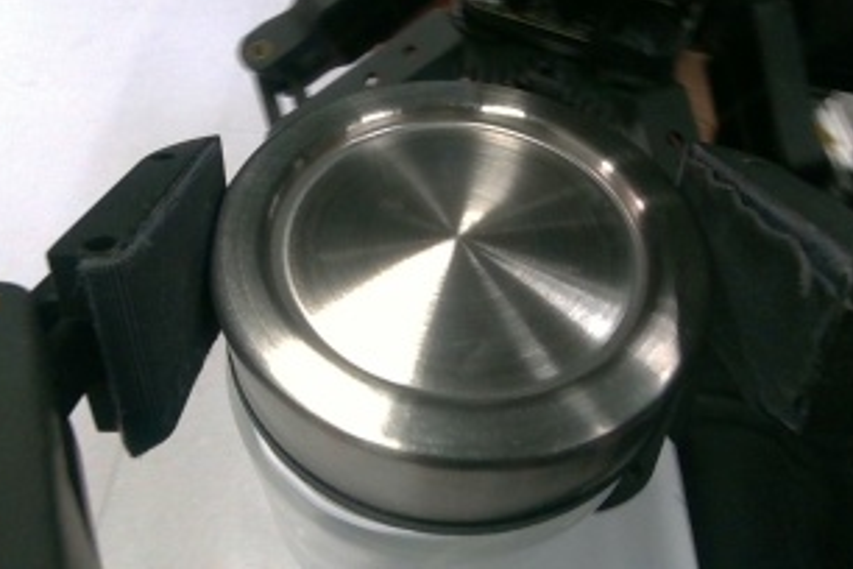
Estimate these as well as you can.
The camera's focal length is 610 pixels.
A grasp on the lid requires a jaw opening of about 6.5 centimeters.
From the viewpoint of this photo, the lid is 8.5 centimeters away.
